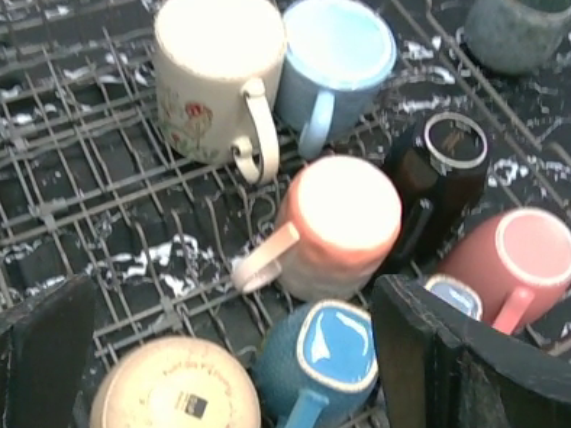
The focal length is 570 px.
Q: In the camera image, with column numbers increasing leftward, does the light blue mug near x=339, y=63 have a larger or smaller column number than the gripper?
A: larger
B: smaller
A: B
Q: Moving the light blue mug near x=339, y=63 and the tan cup near x=174, y=418 only sideways so that one eclipses the other as seen from the camera, which does the eclipsing, the light blue mug near x=339, y=63 or the tan cup near x=174, y=418?
A: the tan cup
B: the light blue mug
A: A
Q: Which of the two gets the smaller horizontal pixel coordinate, the light blue mug near x=339, y=63 or the tan cup near x=174, y=418?
A: the light blue mug
B: the tan cup
A: B
Q: Pushing it away from the image centre, which direction does the tan cup near x=174, y=418 go: right or left?
A: left
B: right
A: A
Q: Suppose the tan cup near x=174, y=418 and the light blue mug near x=339, y=63 were shifted, keeping their distances from the camera, so it looked straight through both. Which would be in front, the tan cup near x=174, y=418 or the light blue mug near x=339, y=63?
A: the tan cup
B: the light blue mug
A: A
